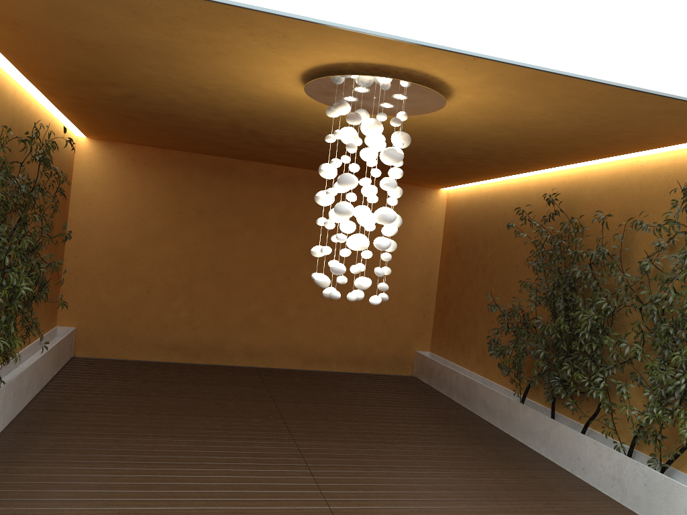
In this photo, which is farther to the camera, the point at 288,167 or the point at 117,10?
the point at 288,167

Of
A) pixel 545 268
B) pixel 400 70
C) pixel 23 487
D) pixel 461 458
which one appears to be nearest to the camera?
pixel 400 70

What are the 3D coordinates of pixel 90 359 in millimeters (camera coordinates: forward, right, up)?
(8070, -3426, -1379)

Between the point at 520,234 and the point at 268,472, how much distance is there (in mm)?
3850

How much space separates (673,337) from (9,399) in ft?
17.9

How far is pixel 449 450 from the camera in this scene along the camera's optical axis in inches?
229

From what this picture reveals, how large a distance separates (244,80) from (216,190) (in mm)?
4349

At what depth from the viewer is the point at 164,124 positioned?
6.50 m

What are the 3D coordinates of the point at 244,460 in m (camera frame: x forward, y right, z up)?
(4.94, -0.82, -1.69)

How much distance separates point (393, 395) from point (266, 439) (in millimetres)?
2742

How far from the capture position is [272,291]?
8.83m

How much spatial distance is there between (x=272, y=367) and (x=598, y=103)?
6208 mm

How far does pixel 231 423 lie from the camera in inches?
232

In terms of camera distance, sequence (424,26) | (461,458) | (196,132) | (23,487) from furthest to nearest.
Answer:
(196,132) > (461,458) > (23,487) > (424,26)

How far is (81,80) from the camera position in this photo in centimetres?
494

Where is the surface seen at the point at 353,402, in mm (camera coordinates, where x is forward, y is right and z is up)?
(7303, 119, -1775)

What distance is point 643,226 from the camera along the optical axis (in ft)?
15.6

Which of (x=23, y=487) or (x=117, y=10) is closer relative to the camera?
(x=117, y=10)

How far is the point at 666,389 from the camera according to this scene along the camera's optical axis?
4.54m

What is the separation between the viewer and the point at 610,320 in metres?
5.62

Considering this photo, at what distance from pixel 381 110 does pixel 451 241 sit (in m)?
4.89

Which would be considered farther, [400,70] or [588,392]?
[588,392]

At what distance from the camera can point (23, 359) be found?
21.0ft
